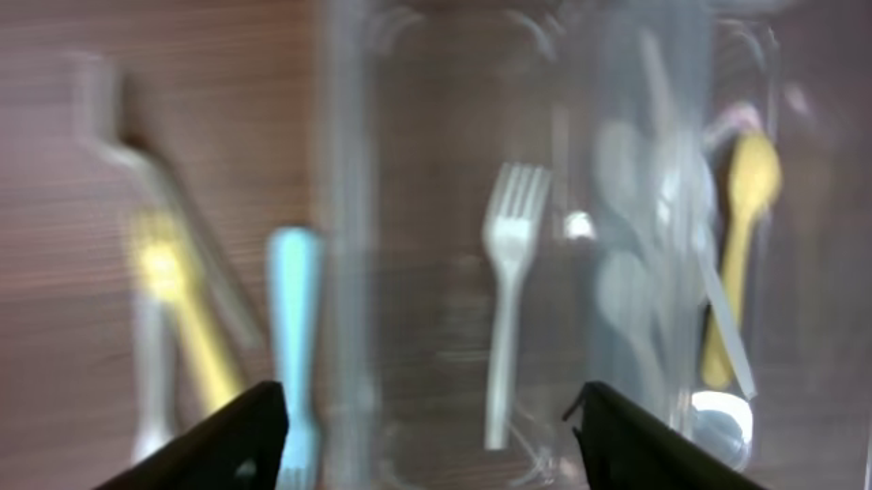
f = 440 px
If a robot misplaced the single white fork near [507, 300] onto the yellow fork near [179, 300]'s location, which direction in the image fixes it, right or left?
Answer:
Right.
If a scanner moves across this frame left to right, which of the blue fork near [294, 339] or the single white fork near [507, 300] gets scanned earlier?
Answer:
The blue fork.
In the camera image, with column numbers increasing leftward, does the blue fork near [294, 339] have a smaller or larger column number than the gripper?
Answer:
Larger.
